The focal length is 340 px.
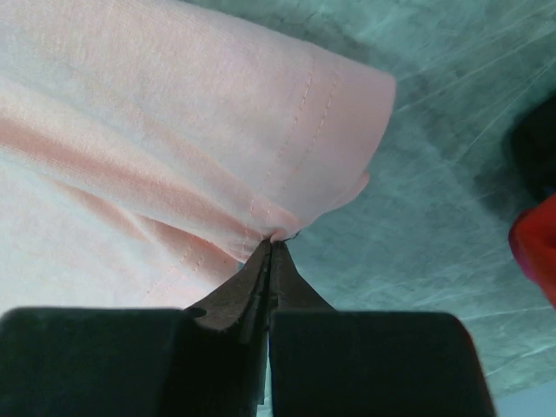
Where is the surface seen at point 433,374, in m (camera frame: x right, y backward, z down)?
(0.013, -0.030, 0.015)

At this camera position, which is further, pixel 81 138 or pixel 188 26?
pixel 81 138

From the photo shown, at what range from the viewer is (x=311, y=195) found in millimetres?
128

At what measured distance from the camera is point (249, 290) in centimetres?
9.1

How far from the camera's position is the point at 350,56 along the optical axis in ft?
0.336

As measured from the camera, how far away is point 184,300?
0.552 ft

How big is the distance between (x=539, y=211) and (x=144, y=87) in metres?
0.119

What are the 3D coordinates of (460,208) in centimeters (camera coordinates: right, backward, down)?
(7.4, -14.3, 0.1)

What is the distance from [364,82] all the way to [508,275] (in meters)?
0.136

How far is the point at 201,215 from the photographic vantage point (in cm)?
13.6

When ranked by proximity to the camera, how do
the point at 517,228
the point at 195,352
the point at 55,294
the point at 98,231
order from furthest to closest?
the point at 55,294 > the point at 98,231 > the point at 517,228 > the point at 195,352

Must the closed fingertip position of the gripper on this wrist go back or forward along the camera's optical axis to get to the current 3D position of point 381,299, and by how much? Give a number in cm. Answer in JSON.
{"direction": "forward", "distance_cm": 3.3}

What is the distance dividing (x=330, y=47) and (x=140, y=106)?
0.062m

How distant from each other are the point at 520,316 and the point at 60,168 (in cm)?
24.5

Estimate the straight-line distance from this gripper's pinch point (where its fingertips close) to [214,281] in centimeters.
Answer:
3.4

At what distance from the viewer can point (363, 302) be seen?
18.4 cm

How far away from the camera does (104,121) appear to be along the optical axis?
113 mm

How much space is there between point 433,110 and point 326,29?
0.150ft

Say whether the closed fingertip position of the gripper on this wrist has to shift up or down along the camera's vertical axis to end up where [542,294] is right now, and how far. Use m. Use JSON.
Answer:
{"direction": "down", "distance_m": 0.030}

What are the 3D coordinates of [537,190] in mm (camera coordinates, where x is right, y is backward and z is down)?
(85, -114, -5)

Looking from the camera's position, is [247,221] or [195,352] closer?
[195,352]

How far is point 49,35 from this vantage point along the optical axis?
96 millimetres

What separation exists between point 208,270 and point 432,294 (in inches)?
4.65

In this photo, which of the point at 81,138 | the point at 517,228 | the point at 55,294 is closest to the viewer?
the point at 517,228

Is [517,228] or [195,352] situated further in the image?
[517,228]

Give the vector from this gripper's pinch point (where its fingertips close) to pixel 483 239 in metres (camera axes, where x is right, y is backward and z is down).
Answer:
(0.096, -0.006, -0.004)

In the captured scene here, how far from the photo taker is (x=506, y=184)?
0.444 feet
